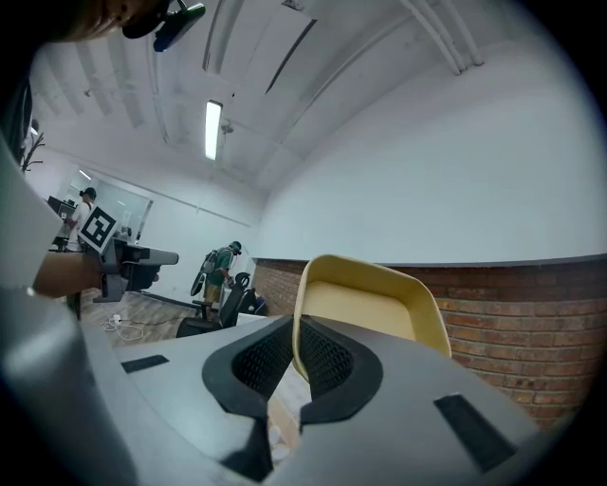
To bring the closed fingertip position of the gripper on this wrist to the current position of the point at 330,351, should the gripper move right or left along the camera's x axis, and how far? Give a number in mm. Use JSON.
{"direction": "right", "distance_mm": 24}

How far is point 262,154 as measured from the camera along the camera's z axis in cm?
220.4

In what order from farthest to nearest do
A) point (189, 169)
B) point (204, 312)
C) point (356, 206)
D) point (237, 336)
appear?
point (189, 169), point (204, 312), point (356, 206), point (237, 336)

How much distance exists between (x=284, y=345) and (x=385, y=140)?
133.2cm

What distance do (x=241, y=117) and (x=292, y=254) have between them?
2.004 m

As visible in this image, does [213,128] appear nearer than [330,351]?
No

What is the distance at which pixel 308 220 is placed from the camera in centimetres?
146.0

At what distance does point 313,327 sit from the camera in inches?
3.64

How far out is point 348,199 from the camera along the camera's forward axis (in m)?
1.060

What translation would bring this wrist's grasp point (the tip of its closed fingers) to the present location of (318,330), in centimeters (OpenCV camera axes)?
(1.7, 0.6, -1.9)

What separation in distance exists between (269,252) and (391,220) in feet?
5.710

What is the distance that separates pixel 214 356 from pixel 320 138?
226.3 centimetres

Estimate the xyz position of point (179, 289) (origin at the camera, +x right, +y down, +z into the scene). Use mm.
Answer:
(-2442, 920, 2247)

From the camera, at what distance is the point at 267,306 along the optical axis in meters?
1.927

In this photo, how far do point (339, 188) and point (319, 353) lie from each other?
1.287 meters

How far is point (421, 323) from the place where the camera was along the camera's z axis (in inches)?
5.45

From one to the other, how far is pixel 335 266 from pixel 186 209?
3392 millimetres

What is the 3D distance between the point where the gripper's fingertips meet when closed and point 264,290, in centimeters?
229.1

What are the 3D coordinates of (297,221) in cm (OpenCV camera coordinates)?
(-6.7, -25.9, 167.3)

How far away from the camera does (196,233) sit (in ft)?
8.285

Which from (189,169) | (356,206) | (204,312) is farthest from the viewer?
(189,169)

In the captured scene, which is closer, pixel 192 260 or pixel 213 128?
pixel 213 128

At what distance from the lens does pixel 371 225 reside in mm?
826

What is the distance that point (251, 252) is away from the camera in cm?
307.6

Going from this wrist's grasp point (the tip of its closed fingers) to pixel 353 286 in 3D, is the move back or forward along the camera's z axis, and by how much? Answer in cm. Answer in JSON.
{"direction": "forward", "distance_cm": 4.7}

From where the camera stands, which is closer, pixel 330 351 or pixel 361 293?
pixel 330 351

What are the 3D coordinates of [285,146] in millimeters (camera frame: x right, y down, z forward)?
(-260, -1481, 1936)
